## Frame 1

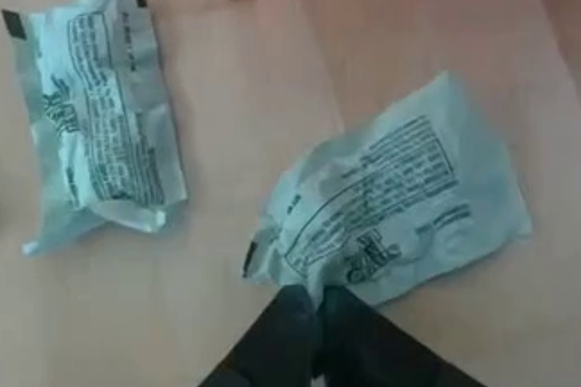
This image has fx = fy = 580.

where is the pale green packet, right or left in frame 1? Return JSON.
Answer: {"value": "right"}
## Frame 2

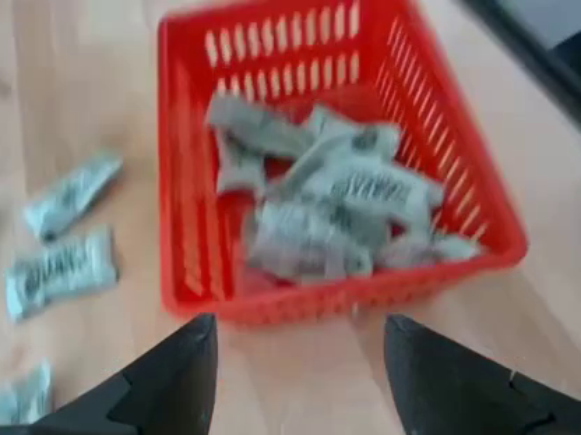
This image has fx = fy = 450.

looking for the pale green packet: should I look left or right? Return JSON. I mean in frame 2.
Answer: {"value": "left"}
